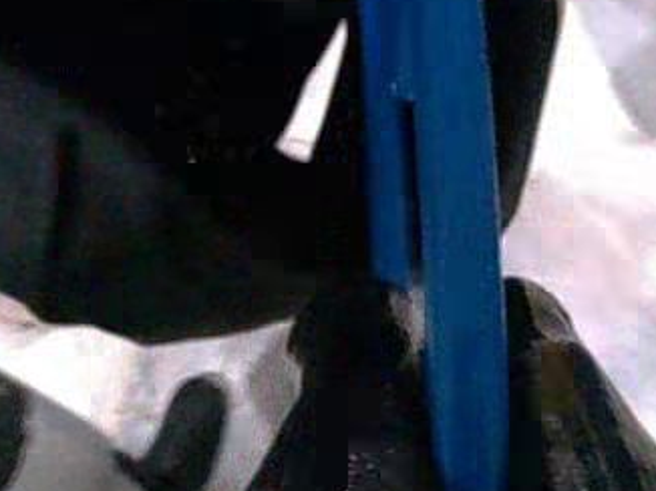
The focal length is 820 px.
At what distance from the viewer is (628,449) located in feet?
0.20

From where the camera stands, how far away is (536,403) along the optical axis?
0.07 meters

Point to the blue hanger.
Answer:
[431,194]

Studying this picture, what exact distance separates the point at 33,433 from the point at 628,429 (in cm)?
50.9

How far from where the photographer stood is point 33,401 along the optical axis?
53.0 centimetres

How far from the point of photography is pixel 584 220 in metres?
0.74

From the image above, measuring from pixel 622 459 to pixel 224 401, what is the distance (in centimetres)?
76.4

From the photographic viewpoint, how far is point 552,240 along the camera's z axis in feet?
2.45

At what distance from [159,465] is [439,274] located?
74.7 centimetres

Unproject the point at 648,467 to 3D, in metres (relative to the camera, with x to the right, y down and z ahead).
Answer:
(0.025, 0.017, 0.061)

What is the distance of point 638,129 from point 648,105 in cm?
2.6

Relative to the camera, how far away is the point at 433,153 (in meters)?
0.07

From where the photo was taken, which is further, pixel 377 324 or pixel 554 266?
pixel 554 266

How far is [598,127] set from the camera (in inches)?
30.00

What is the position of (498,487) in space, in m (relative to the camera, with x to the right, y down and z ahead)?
(0.013, 0.019, 0.062)

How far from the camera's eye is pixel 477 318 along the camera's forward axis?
0.213ft
